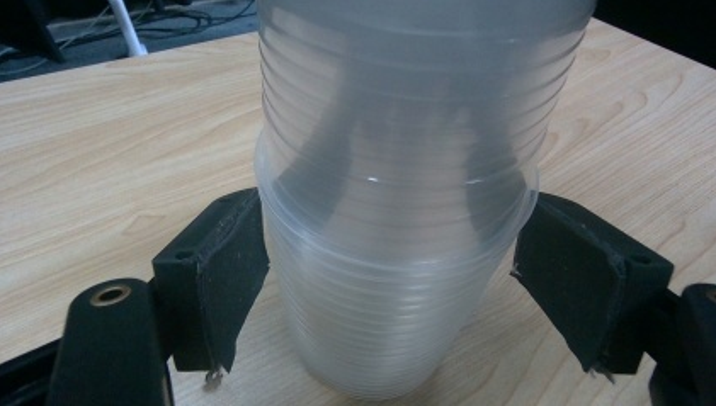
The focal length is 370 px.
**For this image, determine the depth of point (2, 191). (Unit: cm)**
20.7 cm.

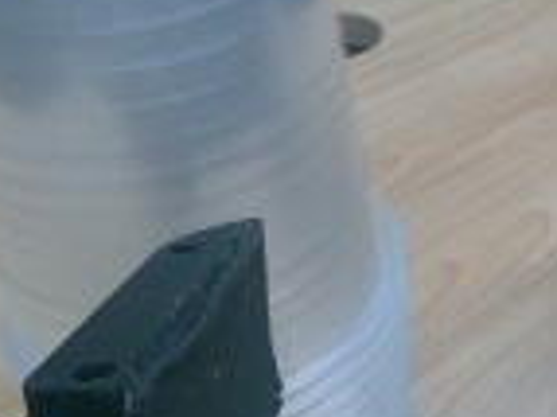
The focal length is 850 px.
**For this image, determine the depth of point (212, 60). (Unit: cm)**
11.2 cm.

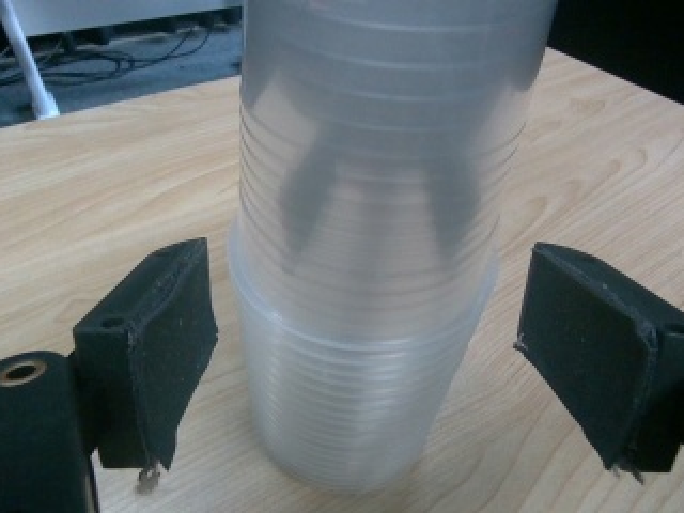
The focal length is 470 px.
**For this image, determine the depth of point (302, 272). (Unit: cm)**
9.7 cm.

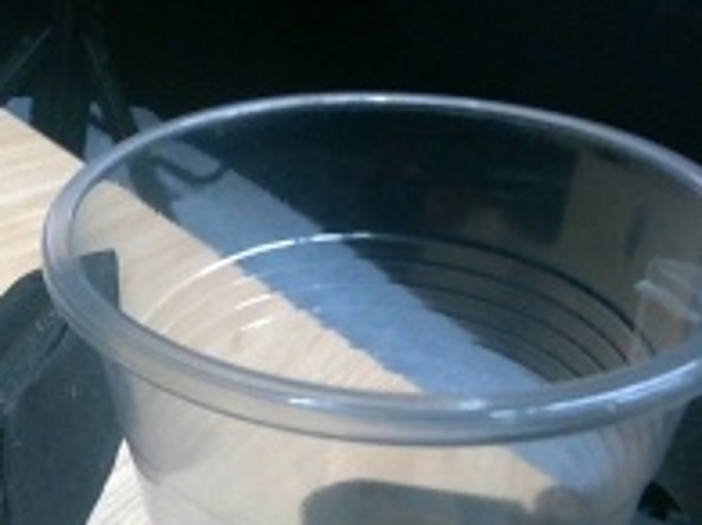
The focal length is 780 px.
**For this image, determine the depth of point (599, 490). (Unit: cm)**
6.6 cm.

